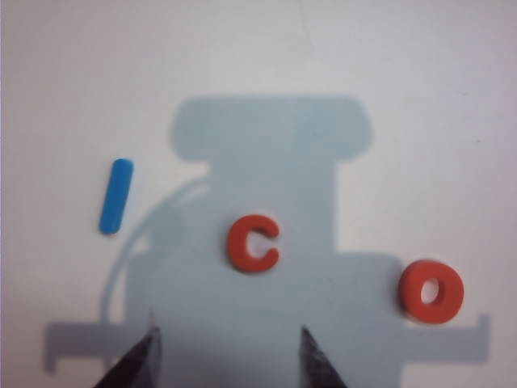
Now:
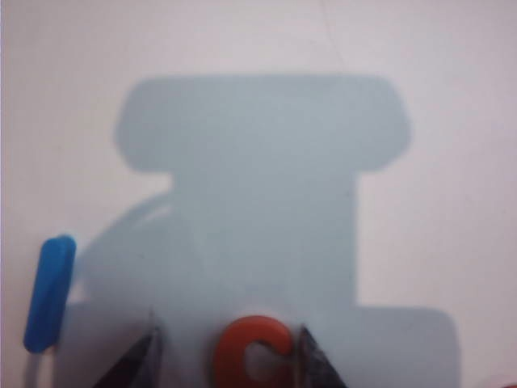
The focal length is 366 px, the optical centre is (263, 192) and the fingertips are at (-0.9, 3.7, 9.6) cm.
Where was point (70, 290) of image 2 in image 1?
[129, 195]
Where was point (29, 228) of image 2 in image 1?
[103, 152]
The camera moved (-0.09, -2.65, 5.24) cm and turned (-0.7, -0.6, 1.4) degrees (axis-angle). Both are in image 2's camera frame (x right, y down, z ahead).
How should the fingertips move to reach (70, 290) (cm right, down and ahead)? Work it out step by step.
Same point in image 1: (129, 195)
Lens distortion: small
With the camera's turn undone = (129, 195) rotated by (0.7, 0.6, -1.4) degrees = (133, 194)
Parallax in y = 194 - 290 = -96 px
Pixels from centre = 194 - 192 = 2 px
Depth = (focal length * move down - pixels from centre * move ahead) / parallax = (366 * (-2.65) - 2 * 5.24) / (-96) = (-969.9 - 10.48) / (-96) = -980.38 / (-96) = 10.2 cm
Right of the camera = (x - centre x) * depth / focal length = (70 - 263) * 10.2 / 366 = -5.4 cm
Down from the camera = (y - centre y) * depth / focal length = (290 - 192) * 10.2 / 366 = 2.7 cm
From the fingertips = (right, down, depth) - fingertips = (-5.4, 2.7, 10.2) - (-0.9, 3.7, 9.6) = (-4.5, -1.0, 0.6) cm
Between the fingers? maybe
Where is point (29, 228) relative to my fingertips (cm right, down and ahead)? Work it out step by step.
Same point in image 1: (103, 152)
Lens distortion: small
With the camera's turn undone = (103, 152) rotated by (0.7, 0.6, -1.4) degrees = (106, 152)
Parallax in x = 106 - 29 = 77 px
Pixels from centre = 106 - 263 = -157 px
Depth = (focal length * move right - pixels from centre * move ahead) / parallax = (366 * (-0.09) - (-157) * 5.24) / 77 = (-32.94 - (-822.68)) / 77 = 789.74 / 77 = 10.3 cm
Right of the camera = (x - centre x) * depth / focal length = (29 - 263) * 10.3 / 366 = -6.6 cm
Down from the camera = (y - centre y) * depth / focal length = (228 - 192) * 10.3 / 366 = 1.0 cm
From the fingertips = (right, down, depth) - fingertips = (-6.6, 1.0, 10.3) - (-0.9, 3.7, 9.6) = (-5.7, -2.7, 0.7) cm
Between the fingers? no
